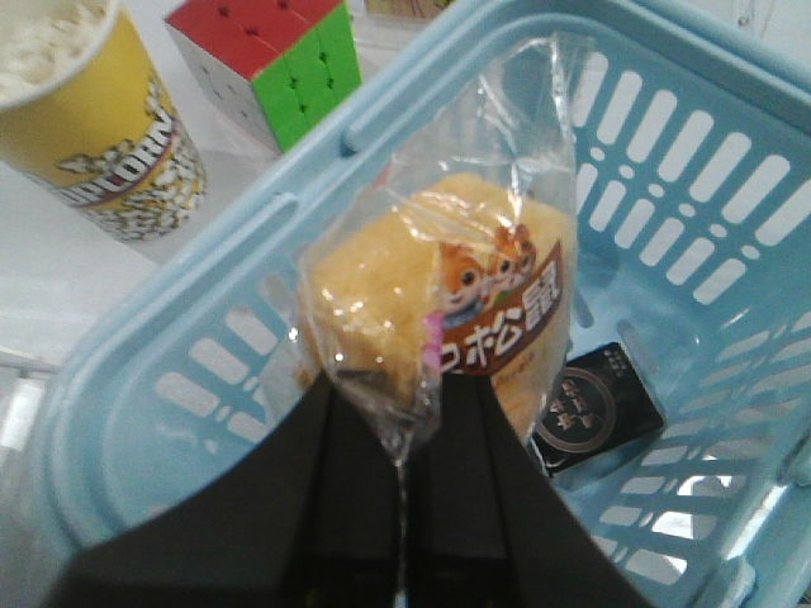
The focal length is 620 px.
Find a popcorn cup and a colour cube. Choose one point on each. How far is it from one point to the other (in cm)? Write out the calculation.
Popcorn cup: pixel (96, 133), depth ≈ 33.9 cm
Colour cube: pixel (274, 62), depth ≈ 39.9 cm
Difference in the image plane ≈ 10.2 cm
Depth difference = 39.9 - 33.9 = 6.0 cm
Distance = sqrt(difference in the image plane^2 + depth difference^2) = sqrt(10.2^2 + 6.0^2) = 11.8 cm
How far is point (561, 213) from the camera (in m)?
0.137
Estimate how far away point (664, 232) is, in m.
0.359
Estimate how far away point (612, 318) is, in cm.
40.0
